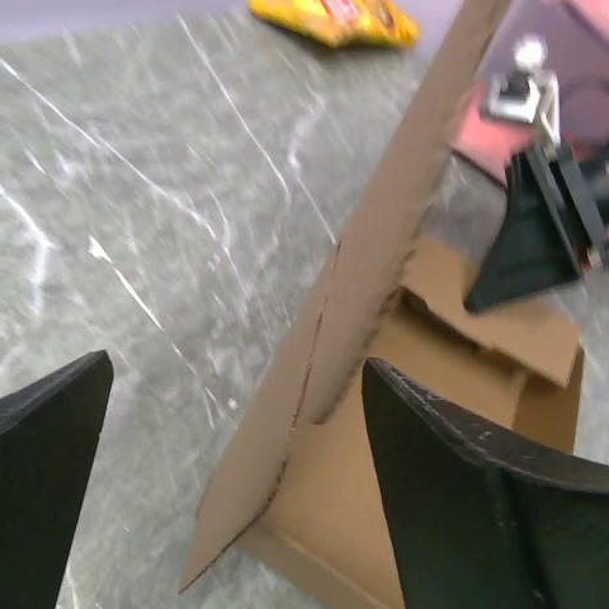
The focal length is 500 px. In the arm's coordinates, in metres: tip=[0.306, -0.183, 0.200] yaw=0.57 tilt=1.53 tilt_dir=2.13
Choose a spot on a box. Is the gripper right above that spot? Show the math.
Box: at (291, 495)
Going straight down, the gripper lands at: (169, 520)
Gap right in the image ≈ 0.077 m
Gap up in the image ≈ 0.021 m
Image right, in the arm's axes = (cos(yaw), sin(yaw)) = (cos(0.57), sin(0.57)) = (0.842, 0.540)
Image up, in the arm's axes = (-sin(yaw), cos(yaw)) = (-0.540, 0.842)
Move = gap right · image right + gap up · image up = 0.077 · (0.842, 0.540) + 0.021 · (-0.540, 0.842) = (0.053, 0.059) m
Target = tip + move = (0.306, -0.183) + (0.053, 0.059) = (0.359, -0.124) m
Length of the move = √(0.053² + 0.059²) = 0.079 m
Lined up (within 0.02 m)? 0.079 ≥ 0.02, so no
